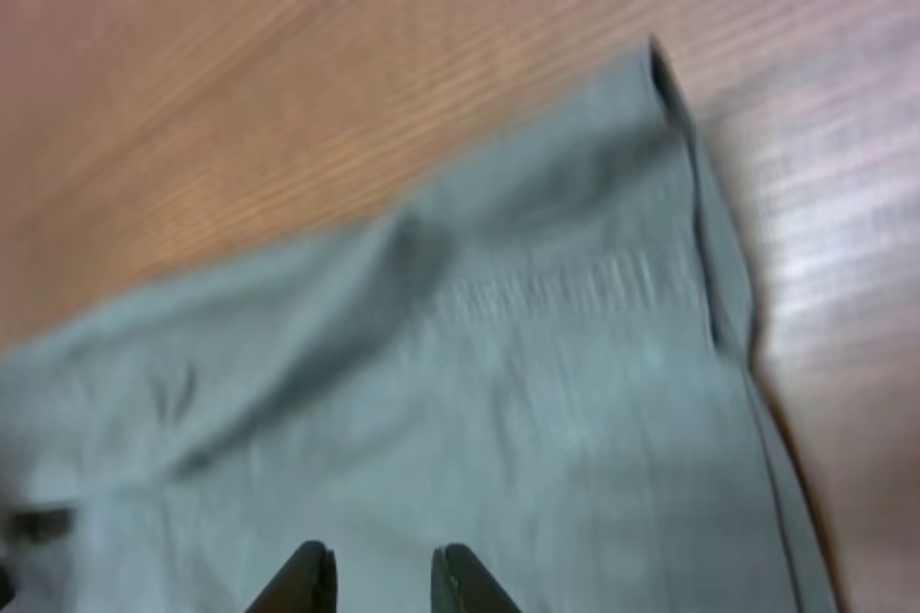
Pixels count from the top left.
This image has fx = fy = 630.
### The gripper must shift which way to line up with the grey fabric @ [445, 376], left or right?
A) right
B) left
A)

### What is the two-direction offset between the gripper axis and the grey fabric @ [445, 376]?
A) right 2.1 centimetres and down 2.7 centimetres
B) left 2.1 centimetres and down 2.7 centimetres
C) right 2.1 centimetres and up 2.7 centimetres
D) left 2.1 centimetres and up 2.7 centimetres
A)

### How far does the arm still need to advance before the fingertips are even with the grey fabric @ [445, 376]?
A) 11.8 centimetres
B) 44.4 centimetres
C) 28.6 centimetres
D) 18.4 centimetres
A)

